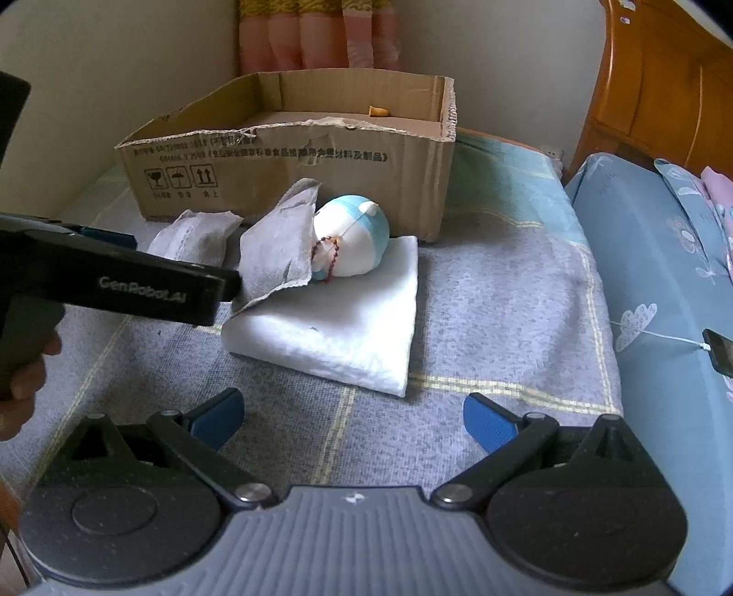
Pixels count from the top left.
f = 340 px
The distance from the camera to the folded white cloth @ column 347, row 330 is 0.17 metres.
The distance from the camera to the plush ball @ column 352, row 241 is 0.18 metres.
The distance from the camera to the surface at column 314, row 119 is 0.37 metres.
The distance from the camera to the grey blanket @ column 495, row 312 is 0.19 metres.
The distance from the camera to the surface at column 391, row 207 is 0.21 metres.
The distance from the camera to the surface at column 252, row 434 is 0.15 metres.
